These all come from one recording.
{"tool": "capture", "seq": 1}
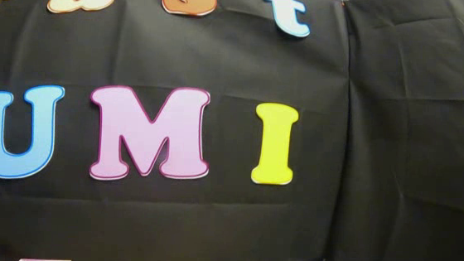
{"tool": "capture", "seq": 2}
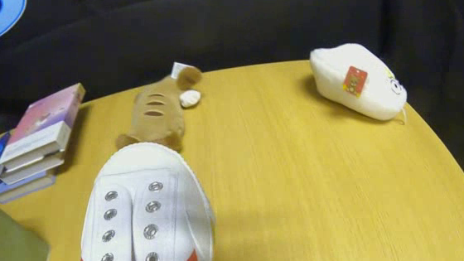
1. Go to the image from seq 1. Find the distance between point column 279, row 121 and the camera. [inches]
36.8
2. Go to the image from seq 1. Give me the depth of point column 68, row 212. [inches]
26.4
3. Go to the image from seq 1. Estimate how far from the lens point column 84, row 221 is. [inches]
26.8
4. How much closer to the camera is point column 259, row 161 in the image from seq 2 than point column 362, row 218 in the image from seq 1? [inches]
18.8
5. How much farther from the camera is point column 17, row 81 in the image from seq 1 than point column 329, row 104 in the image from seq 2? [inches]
4.8
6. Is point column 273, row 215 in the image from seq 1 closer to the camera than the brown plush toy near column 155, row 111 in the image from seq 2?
Nope.
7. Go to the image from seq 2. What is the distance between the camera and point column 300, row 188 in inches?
14.5
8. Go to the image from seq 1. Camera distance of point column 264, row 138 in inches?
35.7
